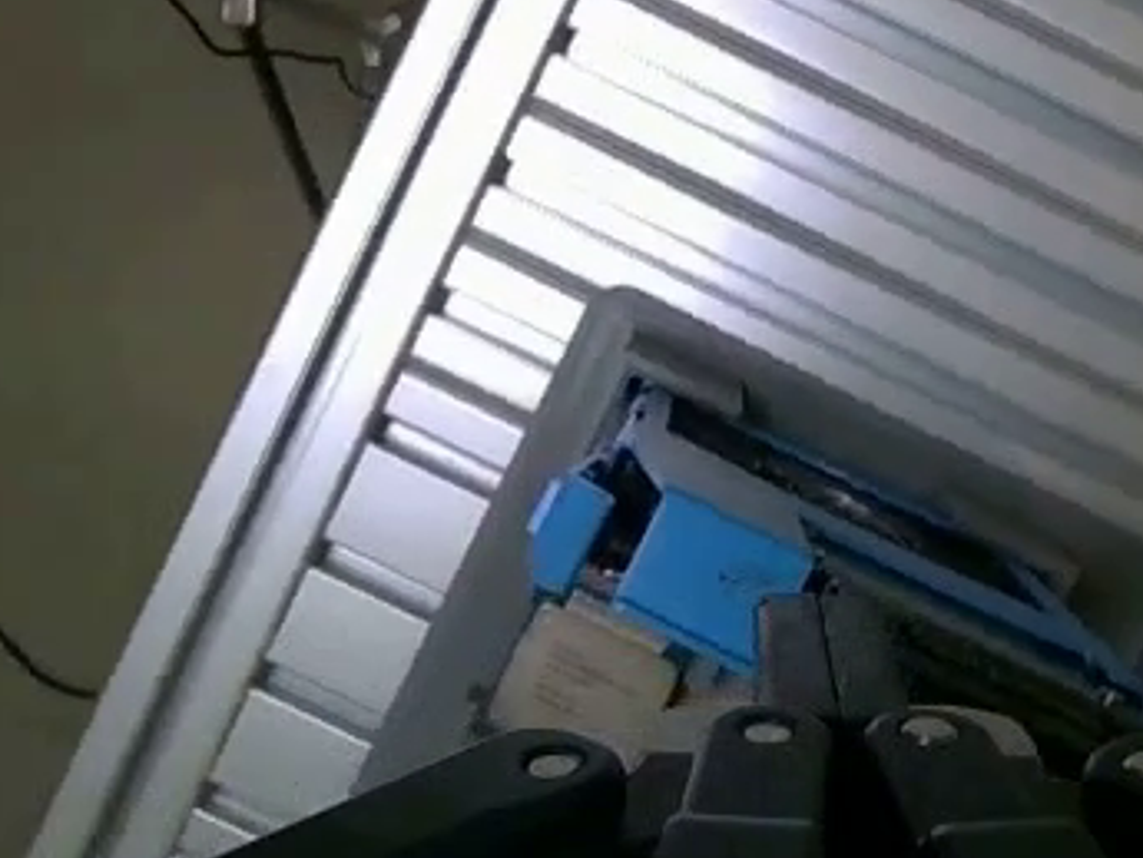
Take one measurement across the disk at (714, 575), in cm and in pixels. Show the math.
True span ≈ 2.2 cm
Opposite edges: (681, 645), (742, 520)
Span in pixels = √((742 - 681)² + (645 - 520)²) = 139 px
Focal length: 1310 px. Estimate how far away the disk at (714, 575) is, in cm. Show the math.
Depth = focal length × true span / span in pixels = 1310 × 2.2 / 139 = 20.7 cm
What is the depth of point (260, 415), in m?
0.365
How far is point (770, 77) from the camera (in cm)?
36.0
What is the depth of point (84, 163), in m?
1.185
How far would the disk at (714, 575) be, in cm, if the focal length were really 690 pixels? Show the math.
Depth = focal length × true span / span in pixels = 690 × 2.2 / 139 = 10.9 cm
